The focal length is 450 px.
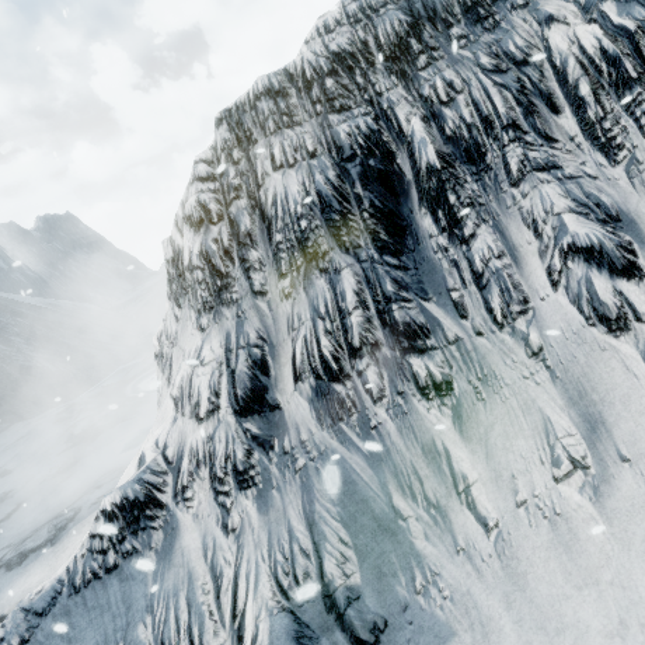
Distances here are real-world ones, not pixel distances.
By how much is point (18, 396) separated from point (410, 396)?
70.9 ft

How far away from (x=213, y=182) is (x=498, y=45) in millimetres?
3670

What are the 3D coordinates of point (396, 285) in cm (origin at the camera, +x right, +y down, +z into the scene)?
(73, -37, 440)

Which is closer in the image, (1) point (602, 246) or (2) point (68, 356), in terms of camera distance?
(1) point (602, 246)

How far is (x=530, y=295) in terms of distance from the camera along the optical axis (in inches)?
159

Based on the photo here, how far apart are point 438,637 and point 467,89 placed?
5.04m

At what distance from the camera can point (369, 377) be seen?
4.16m

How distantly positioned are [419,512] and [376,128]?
396cm

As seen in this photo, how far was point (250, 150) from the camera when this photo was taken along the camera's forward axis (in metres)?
5.49

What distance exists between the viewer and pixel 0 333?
22.6 meters

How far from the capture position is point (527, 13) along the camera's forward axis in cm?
511

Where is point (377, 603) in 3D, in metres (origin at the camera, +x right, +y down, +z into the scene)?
(0.40, 2.01, 3.23)

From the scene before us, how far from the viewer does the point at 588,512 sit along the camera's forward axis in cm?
309

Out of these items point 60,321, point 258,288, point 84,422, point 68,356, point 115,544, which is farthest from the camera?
point 60,321

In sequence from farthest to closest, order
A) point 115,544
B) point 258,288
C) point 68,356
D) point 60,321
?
point 60,321 → point 68,356 → point 258,288 → point 115,544

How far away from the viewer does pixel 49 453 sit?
12.5 m

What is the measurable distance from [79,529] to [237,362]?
199 inches

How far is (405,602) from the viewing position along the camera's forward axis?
3.19 metres

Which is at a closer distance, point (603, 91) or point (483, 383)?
point (483, 383)

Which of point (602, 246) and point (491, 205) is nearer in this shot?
point (602, 246)

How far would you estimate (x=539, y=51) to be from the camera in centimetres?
486

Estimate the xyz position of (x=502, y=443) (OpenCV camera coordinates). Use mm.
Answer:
(1453, 973, 3597)

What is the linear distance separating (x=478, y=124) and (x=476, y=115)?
11 centimetres
